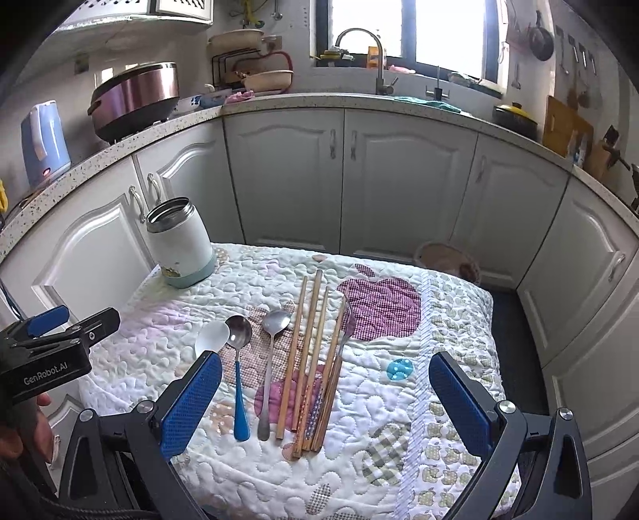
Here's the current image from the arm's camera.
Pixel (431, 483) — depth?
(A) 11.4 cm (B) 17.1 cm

B

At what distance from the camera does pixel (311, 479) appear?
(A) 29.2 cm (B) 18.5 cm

B

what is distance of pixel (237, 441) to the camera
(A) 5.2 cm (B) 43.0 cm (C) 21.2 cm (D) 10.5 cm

C

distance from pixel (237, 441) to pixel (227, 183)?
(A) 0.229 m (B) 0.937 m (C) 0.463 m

B

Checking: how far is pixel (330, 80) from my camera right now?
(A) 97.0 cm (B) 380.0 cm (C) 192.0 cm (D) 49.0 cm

A

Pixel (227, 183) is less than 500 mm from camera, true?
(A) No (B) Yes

A

